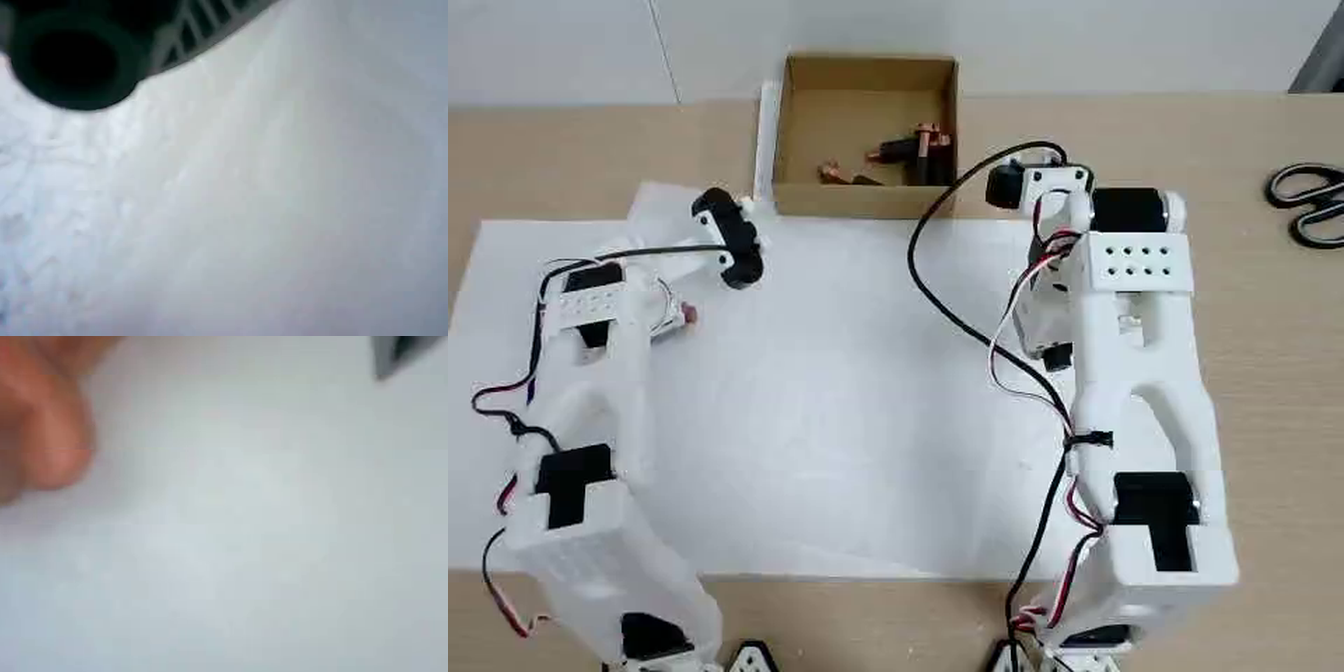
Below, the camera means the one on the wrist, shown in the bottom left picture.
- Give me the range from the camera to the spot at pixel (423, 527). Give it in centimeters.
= 10
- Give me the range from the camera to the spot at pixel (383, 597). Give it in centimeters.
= 11
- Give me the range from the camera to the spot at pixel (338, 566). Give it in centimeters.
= 11
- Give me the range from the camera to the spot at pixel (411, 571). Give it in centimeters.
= 10
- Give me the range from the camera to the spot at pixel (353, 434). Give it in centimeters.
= 10
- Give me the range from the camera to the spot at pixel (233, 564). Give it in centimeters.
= 11
